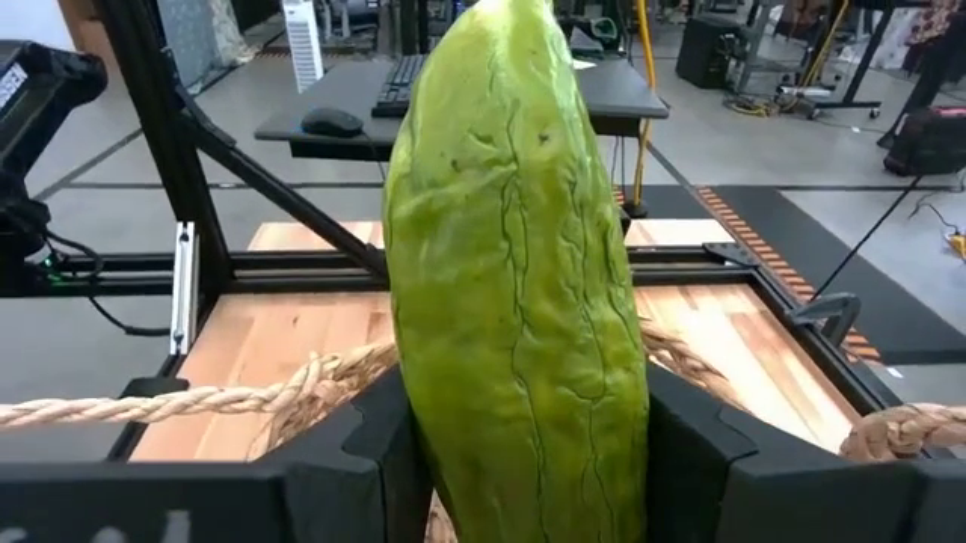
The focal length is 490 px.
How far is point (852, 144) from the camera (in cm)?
349.7
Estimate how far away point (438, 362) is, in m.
0.074
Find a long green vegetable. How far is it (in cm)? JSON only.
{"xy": [518, 338], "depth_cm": 7.1}
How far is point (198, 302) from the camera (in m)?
0.583
